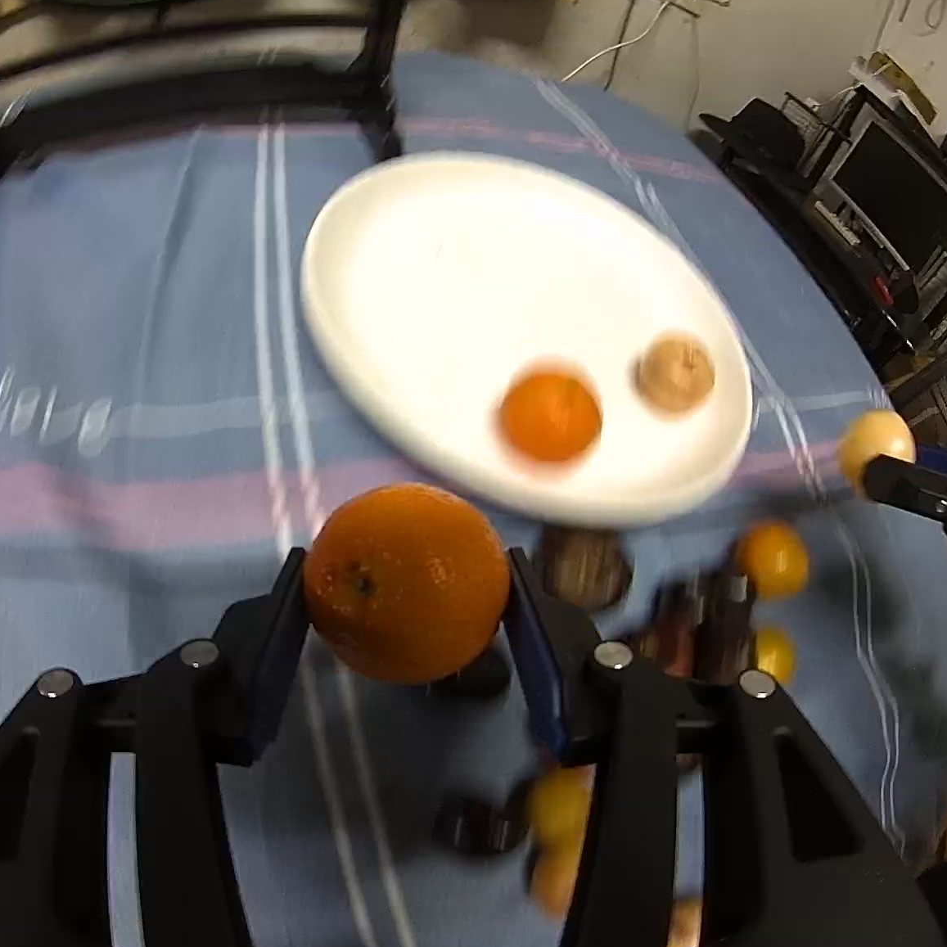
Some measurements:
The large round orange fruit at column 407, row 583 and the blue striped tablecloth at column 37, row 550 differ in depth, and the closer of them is the large round orange fruit.
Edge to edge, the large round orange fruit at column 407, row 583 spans 1.7 inches.
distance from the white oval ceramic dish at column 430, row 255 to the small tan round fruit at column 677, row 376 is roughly 6.1 inches
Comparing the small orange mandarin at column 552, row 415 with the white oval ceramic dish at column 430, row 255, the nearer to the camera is the small orange mandarin.
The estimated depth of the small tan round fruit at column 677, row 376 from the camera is 9.0 inches.
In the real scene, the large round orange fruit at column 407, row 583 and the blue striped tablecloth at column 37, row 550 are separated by 6.3 inches, point to point.
